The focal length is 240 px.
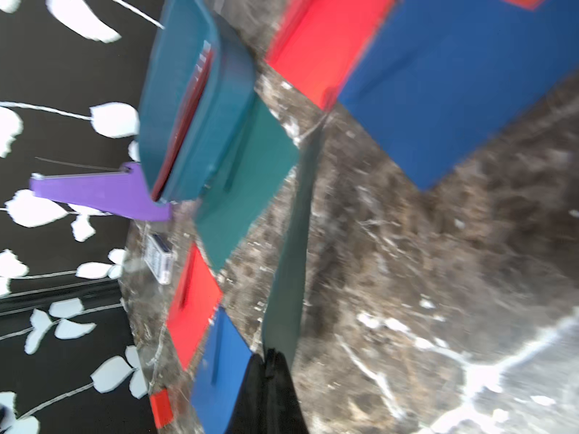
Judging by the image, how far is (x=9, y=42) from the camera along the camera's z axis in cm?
33.8

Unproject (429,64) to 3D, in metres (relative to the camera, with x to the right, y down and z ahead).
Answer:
(0.093, -0.096, 0.178)

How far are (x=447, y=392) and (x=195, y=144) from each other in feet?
1.016

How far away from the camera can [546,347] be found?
0.147 m

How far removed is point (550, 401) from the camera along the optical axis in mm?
146

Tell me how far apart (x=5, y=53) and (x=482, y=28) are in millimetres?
605

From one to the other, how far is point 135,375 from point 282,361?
2.659 ft

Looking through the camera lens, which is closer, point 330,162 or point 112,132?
point 330,162

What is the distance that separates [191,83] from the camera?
0.374m

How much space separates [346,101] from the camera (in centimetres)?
21.8

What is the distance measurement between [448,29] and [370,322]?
0.201 meters

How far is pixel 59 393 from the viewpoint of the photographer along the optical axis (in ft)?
1.767

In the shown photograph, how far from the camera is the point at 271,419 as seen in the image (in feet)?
0.203

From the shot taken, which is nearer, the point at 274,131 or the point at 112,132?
the point at 274,131

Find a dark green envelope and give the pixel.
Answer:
(286,282)

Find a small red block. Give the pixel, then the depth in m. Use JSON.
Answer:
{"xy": [161, 407], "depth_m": 0.482}

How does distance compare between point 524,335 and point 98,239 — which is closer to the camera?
point 524,335

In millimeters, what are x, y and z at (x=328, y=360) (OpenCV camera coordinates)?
(35, 128, 236)

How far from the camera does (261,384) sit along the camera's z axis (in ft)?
0.237
